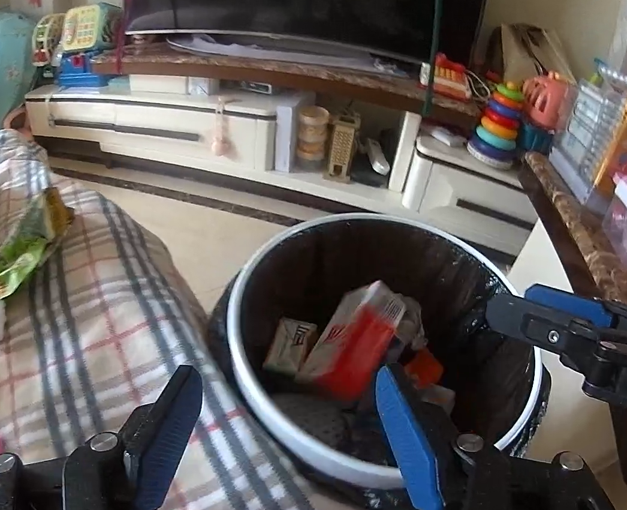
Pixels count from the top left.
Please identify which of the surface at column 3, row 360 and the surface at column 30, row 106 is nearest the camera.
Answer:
surface at column 3, row 360
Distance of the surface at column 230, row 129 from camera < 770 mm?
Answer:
No
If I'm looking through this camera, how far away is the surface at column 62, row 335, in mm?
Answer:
193
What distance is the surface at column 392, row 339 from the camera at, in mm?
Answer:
279
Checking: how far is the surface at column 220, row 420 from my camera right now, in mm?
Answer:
169
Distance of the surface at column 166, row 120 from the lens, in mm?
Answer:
1091
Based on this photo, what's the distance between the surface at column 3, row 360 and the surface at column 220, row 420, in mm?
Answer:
155
